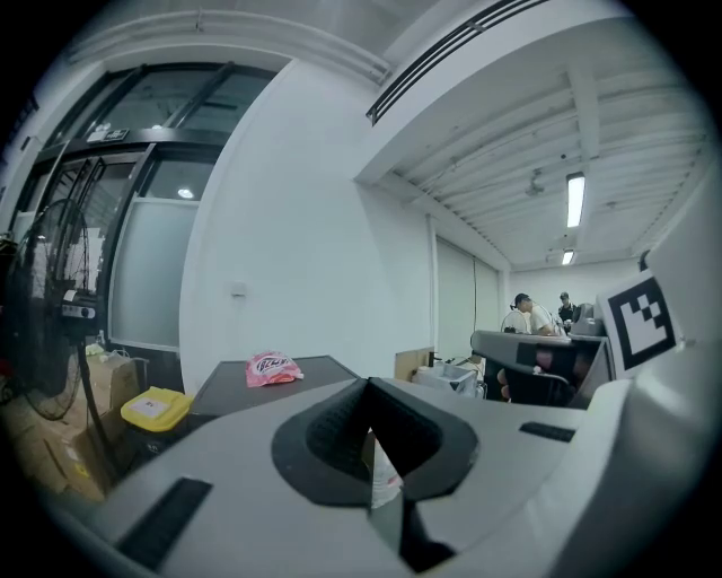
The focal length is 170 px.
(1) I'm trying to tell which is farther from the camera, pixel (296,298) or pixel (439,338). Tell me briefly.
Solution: Pixel (439,338) is further.
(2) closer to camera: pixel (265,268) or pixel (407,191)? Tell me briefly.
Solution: Going with pixel (265,268).
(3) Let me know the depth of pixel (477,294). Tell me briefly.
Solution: I'd estimate 10.0 feet.
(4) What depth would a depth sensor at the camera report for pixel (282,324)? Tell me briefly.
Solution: About 3.5 feet from the camera.
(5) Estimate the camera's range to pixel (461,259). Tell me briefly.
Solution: Roughly 9.1 feet from the viewpoint.
